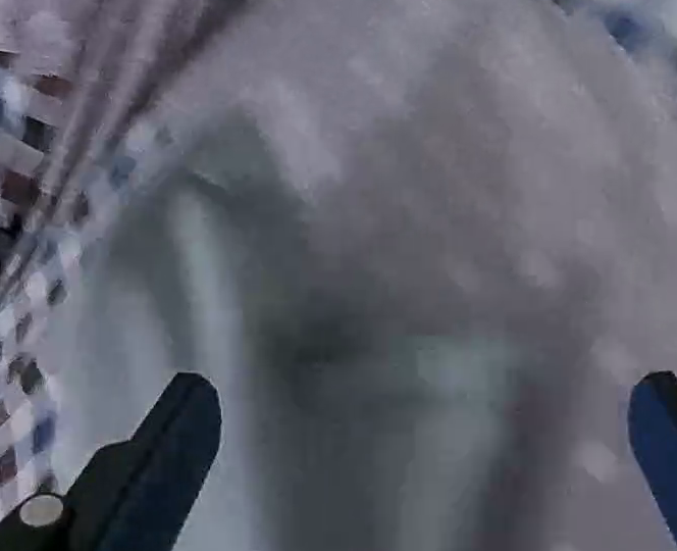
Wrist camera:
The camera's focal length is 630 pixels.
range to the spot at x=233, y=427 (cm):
26.3
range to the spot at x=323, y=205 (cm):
29.2
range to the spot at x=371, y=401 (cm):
22.2
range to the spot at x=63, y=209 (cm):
50.7
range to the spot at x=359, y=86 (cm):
32.3
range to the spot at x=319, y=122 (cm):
33.0
